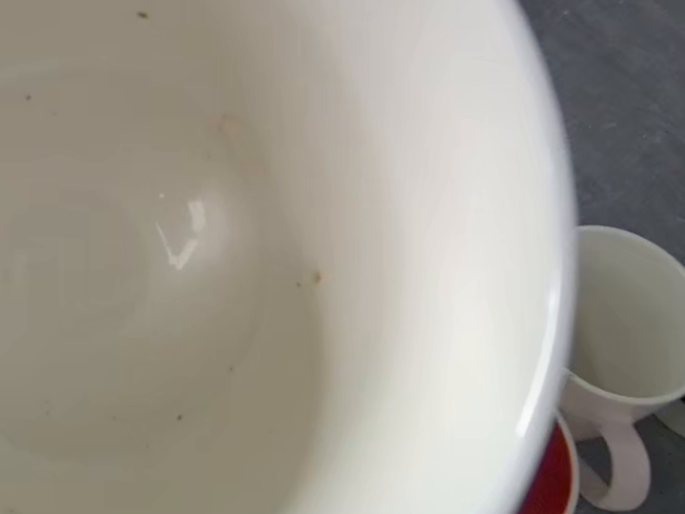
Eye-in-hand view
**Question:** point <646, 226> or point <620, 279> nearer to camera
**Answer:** Point <620, 279>, I think.

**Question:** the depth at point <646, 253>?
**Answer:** I'd estimate 33.8 centimeters.

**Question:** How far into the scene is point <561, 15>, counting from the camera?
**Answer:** Roughly 55.9 centimeters from the viewpoint.

